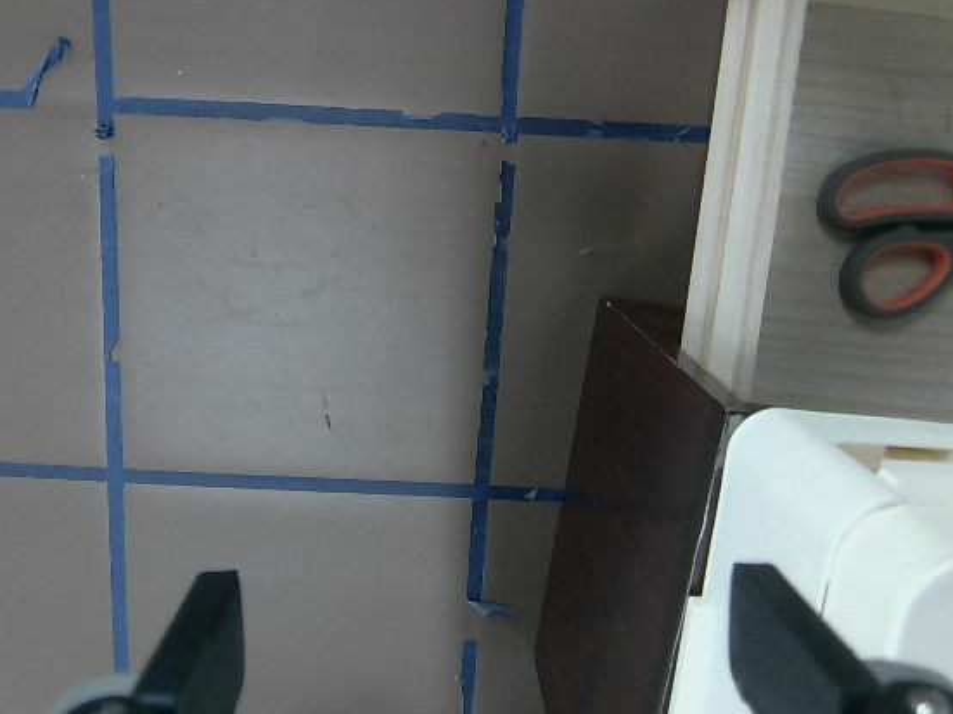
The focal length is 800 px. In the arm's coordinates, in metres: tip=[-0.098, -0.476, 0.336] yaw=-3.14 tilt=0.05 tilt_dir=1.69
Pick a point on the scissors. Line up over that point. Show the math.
Scissors: at (915, 225)
Where the gripper would land: (438, 303)
Error right in the image ≈ 0.218 m
Error up in the image ≈ 0.052 m
Image right, in the arm's axes = (cos(yaw), sin(yaw)) = (cos(-3.14), sin(-3.14)) = (-1.000, -0.002)
Image up, in the arm's axes = (-sin(yaw), cos(yaw)) = (0.002, -1.000)
Move = error right * image right + error up * image up = 0.218 * (-1.000, -0.002) + 0.052 * (0.002, -1.000) = (-0.218, -0.052) m
New position = tip + move = (-0.098, -0.476) + (-0.218, -0.052) = (-0.316, -0.528) m
Distance to move = sqrt((-0.218)^2 + (-0.052)^2) = 0.224 m
Lined up already (within 0.02 m)? 0.224 >= 0.02, so no
